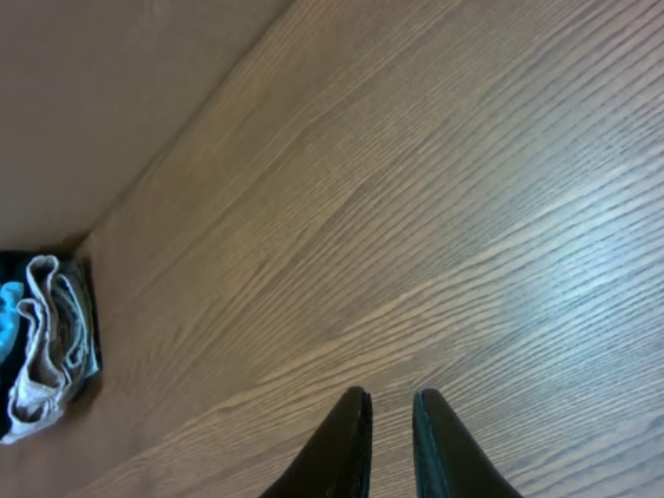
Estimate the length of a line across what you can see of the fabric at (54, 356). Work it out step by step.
True size ≈ 25.0 cm
Opposite edges: (46, 426), (67, 263)
Size in the image = √((67 − 46)² + (426 − 263)²) = 164 px
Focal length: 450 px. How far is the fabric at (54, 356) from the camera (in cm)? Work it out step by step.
Depth = focal length × true size / size in the image = 450 × 25.0 / 164 = 68.6 cm
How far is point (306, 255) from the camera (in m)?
0.487
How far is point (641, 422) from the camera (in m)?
0.307
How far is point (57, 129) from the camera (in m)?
0.535
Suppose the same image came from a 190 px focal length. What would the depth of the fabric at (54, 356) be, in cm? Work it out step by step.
Depth = focal length × true size / size in the image = 190 × 25.0 / 164 = 29.0 cm
